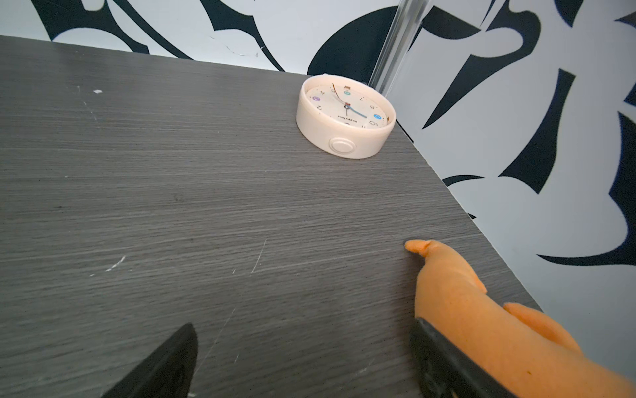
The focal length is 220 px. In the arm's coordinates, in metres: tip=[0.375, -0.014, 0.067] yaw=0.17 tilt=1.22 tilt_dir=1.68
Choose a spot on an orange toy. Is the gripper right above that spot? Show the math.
Orange toy: pixel (513, 340)
Where the gripper would land: (297, 356)
Offset right in the picture ≈ 0.102 m
Offset up in the picture ≈ 0.001 m
Picture right, in the arm's axes = (cos(yaw), sin(yaw)) = (cos(0.17), sin(0.17)) = (0.986, 0.169)
Picture up, in the arm's axes = (-sin(yaw), cos(yaw)) = (-0.169, 0.986)
Move = offset right * picture right + offset up * picture up = 0.102 * (0.986, 0.169) + 0.001 * (-0.169, 0.986) = (0.100, 0.018) m
Target = tip + move = (0.375, -0.014) + (0.100, 0.018) = (0.475, 0.004) m
Length of the move = sqrt(0.100^2 + 0.018^2) = 0.102 m
Lined up (within 0.02 m)? 0.102 >= 0.02, so no
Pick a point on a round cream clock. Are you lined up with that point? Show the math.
Round cream clock: pixel (345, 116)
Where the gripper would land: (297, 356)
Offset right in the picture ≈ 0.044 m
Offset up in the picture ≈ 0.226 m
Picture right, in the arm's axes = (cos(yaw), sin(yaw)) = (cos(0.17), sin(0.17)) = (0.986, 0.169)
Picture up, in the arm's axes = (-sin(yaw), cos(yaw)) = (-0.169, 0.986)
Move = offset right * picture right + offset up * picture up = 0.044 * (0.986, 0.169) + 0.226 * (-0.169, 0.986) = (0.005, 0.230) m
Target = tip + move = (0.375, -0.014) + (0.005, 0.230) = (0.380, 0.216) m
Length of the move = sqrt(0.005^2 + 0.230^2) = 0.230 m
Lined up (within 0.02 m)? 0.230 >= 0.02, so no
